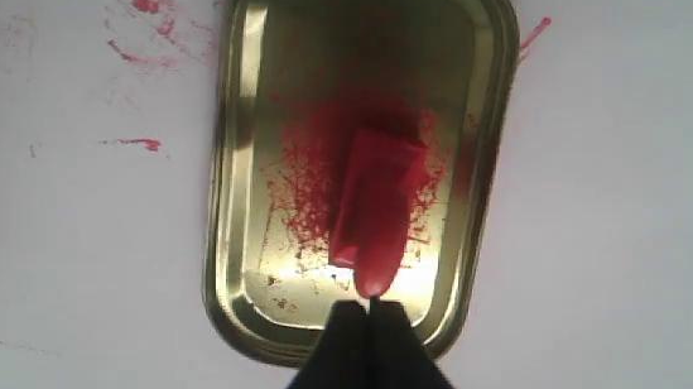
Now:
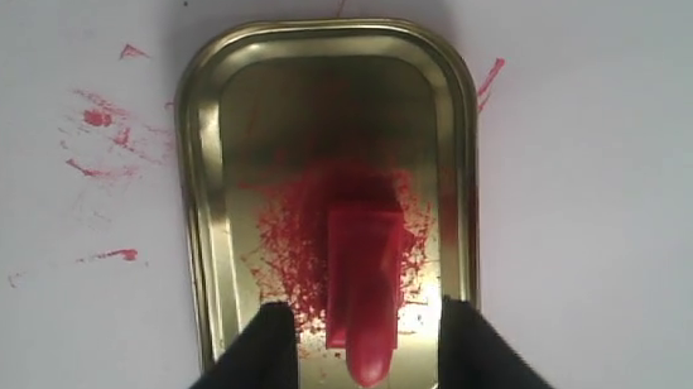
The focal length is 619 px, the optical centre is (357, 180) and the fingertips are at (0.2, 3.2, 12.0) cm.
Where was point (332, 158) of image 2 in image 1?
[365, 86]
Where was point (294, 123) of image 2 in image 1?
[336, 44]
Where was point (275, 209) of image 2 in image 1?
[302, 126]
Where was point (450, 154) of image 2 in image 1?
[479, 103]
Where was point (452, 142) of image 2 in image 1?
[484, 90]
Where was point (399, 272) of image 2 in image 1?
[410, 207]
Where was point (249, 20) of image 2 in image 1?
out of view
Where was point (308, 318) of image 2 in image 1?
[312, 237]
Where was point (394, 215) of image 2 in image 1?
[417, 151]
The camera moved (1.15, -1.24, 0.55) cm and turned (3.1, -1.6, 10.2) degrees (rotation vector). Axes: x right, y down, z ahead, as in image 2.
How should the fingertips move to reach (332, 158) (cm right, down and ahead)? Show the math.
Match in image 1: (365, 86)
Lens distortion: small
With the camera's turn undone = (365, 86) rotated by (-3.1, 1.6, -10.2) degrees = (368, 118)
Parallax in y = 118 - 158 = -40 px
Pixels from centre = 118 - 180 = -62 px
Depth = (focal length * move down - pixels from centre * move ahead) / parallax = (619 * (-1.24) - (-62) * 0.55) / (-40) = (-767.56 - (-34.1)) / (-40) = -733.46 / (-40) = 18.3 cm
Right of the camera = (x - centre x) * depth / focal length = (332 - 357) * 18.3 / 619 = -0.7 cm
Down from the camera = (y - centre y) * depth / focal length = (158 - 180) * 18.3 / 619 = -0.7 cm
From the fingertips = (right, down, depth) - fingertips = (-0.7, -0.7, 18.3) - (0.2, 3.2, 12.0) = (-0.9, -3.9, 6.3) cm
Is that point where the fingertips would close? no
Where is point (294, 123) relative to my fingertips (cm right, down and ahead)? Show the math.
Match in image 1: (336, 44)
Lens distortion: small
With the camera's turn undone = (336, 44) rotated by (-3.1, 1.6, -10.2) degrees = (333, 83)
Parallax in y = 83 - 123 = -40 px
Pixels from centre = 83 - 180 = -97 px
Depth = (focal length * move down - pixels from centre * move ahead) / parallax = (619 * (-1.24) - (-97) * 0.55) / (-40) = (-767.56 - (-53.35)) / (-40) = -714.21 / (-40) = 17.9 cm
Right of the camera = (x - centre x) * depth / focal length = (294 - 357) * 17.9 / 619 = -1.8 cm
Down from the camera = (y - centre y) * depth / focal length = (123 - 180) * 17.9 / 619 = -1.6 cm
From the fingertips = (right, down, depth) - fingertips = (-1.8, -1.6, 17.9) - (0.2, 3.2, 12.0) = (-2.0, -4.8, 5.9) cm
Is that point where the fingertips would close? no
